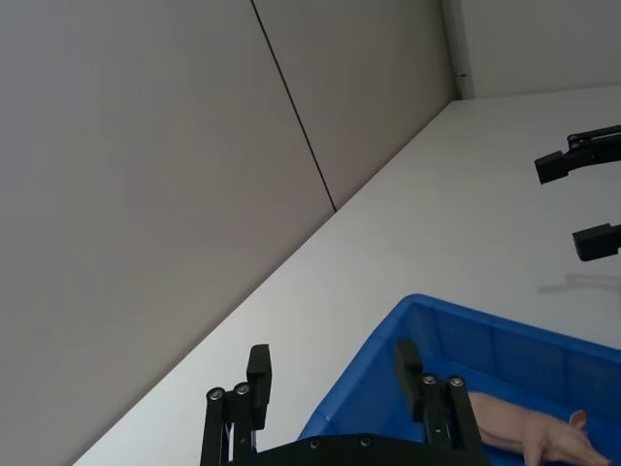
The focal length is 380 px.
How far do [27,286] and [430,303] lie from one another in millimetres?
349

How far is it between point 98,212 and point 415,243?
36.0 centimetres

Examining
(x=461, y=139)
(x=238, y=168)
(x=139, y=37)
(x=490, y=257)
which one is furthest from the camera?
(x=461, y=139)

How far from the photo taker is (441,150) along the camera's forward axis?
659 mm

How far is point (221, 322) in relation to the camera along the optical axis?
493 millimetres

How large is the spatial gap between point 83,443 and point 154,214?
244 mm

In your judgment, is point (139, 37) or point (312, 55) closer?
point (139, 37)

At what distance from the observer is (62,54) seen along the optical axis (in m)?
0.334

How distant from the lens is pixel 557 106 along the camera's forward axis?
25.27 inches

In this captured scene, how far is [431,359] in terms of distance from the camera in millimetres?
334

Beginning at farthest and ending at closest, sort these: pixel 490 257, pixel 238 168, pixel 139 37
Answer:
pixel 238 168 → pixel 490 257 → pixel 139 37

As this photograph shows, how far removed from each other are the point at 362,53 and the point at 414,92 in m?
0.166

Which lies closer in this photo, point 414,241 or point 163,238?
point 163,238

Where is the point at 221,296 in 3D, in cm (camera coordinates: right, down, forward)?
(-11.5, 8.8, 48.7)

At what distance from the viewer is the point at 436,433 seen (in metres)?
0.141

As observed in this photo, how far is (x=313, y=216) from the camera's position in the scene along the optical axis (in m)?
0.584

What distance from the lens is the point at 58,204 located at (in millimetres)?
347

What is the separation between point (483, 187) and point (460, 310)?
0.973 feet

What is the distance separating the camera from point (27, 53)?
1.043 feet

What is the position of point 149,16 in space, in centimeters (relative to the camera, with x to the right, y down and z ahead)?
(-16.3, -21.1, 38.0)

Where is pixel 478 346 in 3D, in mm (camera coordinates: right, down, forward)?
(127, 90, 289)

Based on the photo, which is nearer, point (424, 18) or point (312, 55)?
point (312, 55)

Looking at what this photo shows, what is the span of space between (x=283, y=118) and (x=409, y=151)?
28.1 cm
